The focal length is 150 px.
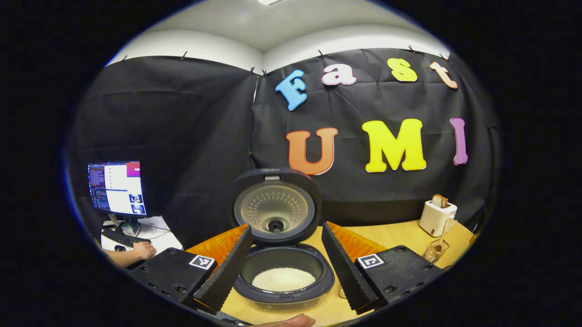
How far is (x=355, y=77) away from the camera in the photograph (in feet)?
2.065

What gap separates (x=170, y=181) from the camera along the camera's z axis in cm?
60.7

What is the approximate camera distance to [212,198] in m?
0.778

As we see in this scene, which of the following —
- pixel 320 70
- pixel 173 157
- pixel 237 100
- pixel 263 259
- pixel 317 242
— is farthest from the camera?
pixel 237 100

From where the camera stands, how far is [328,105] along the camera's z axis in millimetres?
748

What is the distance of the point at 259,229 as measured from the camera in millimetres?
337

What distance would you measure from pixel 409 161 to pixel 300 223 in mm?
595

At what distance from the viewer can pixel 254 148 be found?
0.955m

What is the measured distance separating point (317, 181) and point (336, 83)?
0.666 metres

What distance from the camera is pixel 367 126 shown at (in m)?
0.619

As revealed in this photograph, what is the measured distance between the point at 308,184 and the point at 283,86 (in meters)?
0.924

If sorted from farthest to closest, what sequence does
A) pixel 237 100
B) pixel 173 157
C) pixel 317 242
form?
pixel 237 100 > pixel 173 157 > pixel 317 242

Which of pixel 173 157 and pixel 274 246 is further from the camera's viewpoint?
pixel 173 157

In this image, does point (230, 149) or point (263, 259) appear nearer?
point (263, 259)

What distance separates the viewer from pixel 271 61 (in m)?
1.014

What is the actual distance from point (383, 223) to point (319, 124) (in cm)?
74.5

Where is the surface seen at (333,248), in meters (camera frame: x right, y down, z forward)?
(0.036, 0.080, 0.099)

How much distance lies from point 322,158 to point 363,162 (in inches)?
8.68

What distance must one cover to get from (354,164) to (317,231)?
44.0 cm

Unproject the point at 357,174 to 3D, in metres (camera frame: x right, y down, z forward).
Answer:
(0.338, 0.054, 0.663)

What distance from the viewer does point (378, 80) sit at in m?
0.553

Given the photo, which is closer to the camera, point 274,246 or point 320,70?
point 274,246

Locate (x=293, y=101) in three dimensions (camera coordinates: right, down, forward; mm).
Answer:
(20, -473, 874)
